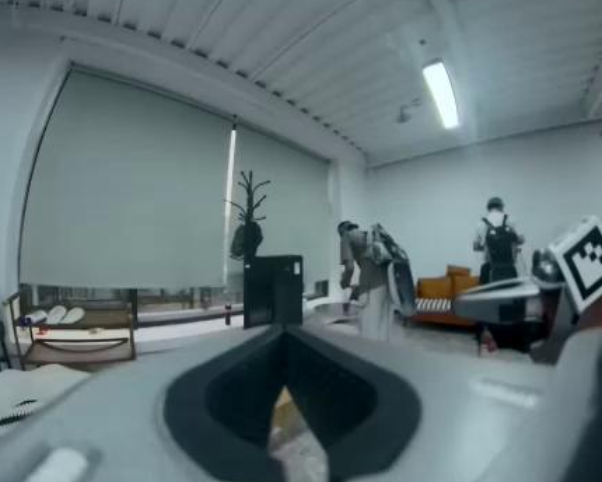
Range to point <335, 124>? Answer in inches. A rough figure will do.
103in
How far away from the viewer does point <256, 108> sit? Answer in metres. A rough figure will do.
1.93m
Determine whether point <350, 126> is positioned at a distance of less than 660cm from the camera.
yes
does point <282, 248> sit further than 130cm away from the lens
yes
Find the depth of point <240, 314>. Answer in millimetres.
2107mm
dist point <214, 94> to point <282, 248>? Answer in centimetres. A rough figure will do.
178cm
